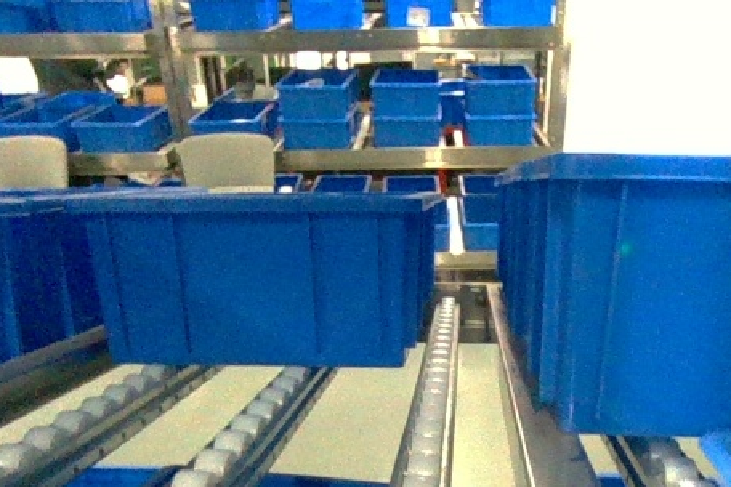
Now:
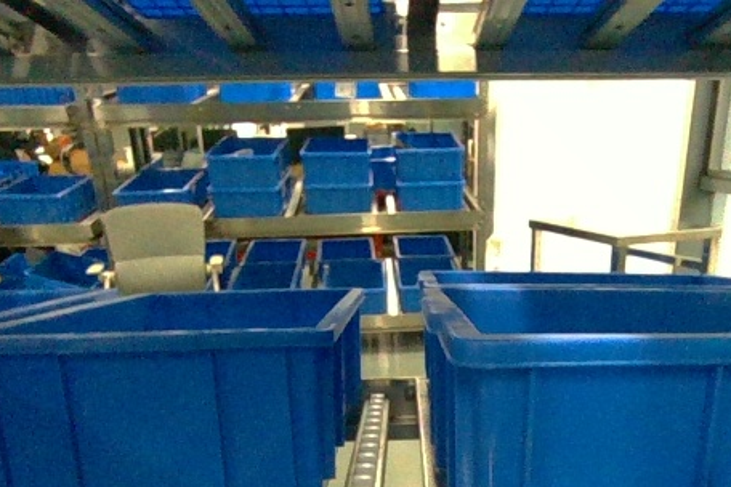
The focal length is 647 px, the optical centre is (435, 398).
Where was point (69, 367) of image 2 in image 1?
[180, 226]
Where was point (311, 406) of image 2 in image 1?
[398, 273]
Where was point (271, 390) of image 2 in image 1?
[362, 255]
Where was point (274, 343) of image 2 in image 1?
[367, 209]
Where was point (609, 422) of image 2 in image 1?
[693, 241]
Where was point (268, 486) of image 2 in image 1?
[354, 349]
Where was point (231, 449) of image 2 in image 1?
[323, 312]
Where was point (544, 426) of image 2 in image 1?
[631, 243]
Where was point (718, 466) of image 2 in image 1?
out of view
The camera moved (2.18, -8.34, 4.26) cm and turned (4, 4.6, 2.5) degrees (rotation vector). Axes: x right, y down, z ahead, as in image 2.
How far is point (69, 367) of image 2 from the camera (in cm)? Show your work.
Match in image 1: (180, 226)
Lens distortion: small
Without the rotation = (180, 226) rotated by (-4, -4.6, -2.5) degrees = (116, 281)
Disparity in y = 281 − 367 = -86 px
Pixels from centre = 281 − 398 = -117 px
Depth = (focal length × move down − pixels from centre × move ahead) / disparity = (647 × (-8.34) − (-117) × 4.26) / (-86) = (-5395.98 − (-498.42)) / (-86) = -4897.56 / (-86) = 56.9 cm
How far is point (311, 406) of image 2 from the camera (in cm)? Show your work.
Match in image 1: (398, 273)
Lens distortion: small
Without the rotation = (398, 273) rotated by (-4, -4.6, -2.5) degrees = (342, 321)
Disparity in y = 321 − 406 = -85 px
Pixels from centre = 321 − 398 = -77 px
Depth = (focal length × move down − pixels from centre × move ahead) / disparity = (647 × (-8.34) − (-77) × 4.26) / (-85) = (-5395.98 − (-328.02)) / (-85) = -5067.96 / (-85) = 59.6 cm
